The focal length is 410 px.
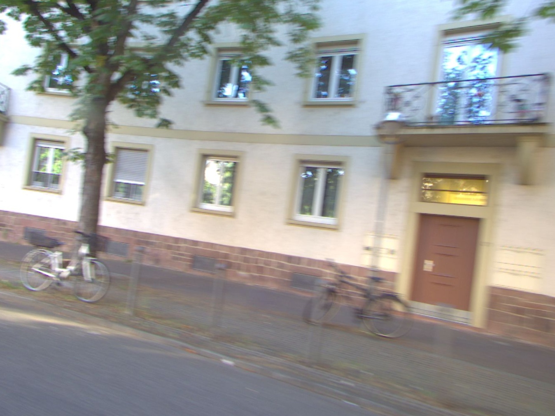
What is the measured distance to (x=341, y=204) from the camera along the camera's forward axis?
10.1 m

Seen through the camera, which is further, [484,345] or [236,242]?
[236,242]

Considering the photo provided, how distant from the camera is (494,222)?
8.57m

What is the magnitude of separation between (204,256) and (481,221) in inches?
275

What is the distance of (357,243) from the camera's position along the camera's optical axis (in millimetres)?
9857

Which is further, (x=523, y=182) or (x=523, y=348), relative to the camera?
(x=523, y=182)

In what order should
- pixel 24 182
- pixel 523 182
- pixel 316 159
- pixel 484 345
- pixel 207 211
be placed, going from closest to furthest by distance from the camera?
pixel 484 345 < pixel 523 182 < pixel 316 159 < pixel 207 211 < pixel 24 182

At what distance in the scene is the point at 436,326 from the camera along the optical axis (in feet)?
28.1

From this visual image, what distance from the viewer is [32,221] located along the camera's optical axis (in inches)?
506

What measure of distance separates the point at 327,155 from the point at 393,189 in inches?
73.5

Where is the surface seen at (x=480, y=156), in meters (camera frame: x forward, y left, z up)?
(8.88, -4.31, 1.04)

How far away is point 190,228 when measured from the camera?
38.3ft

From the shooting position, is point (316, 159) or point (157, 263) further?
point (157, 263)

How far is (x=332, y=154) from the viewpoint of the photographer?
10.4 meters

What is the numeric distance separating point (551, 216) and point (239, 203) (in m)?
7.15

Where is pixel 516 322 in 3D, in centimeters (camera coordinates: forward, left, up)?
(802, -469, -217)

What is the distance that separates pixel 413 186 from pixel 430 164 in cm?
59

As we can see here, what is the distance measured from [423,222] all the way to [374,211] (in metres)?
1.12

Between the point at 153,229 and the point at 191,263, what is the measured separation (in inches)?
63.0

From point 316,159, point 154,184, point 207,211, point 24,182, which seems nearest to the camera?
point 316,159

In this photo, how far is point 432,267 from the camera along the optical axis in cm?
923

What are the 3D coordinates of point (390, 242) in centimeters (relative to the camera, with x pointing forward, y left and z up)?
(951, -261, -77)

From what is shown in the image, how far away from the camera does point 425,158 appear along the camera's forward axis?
940 cm
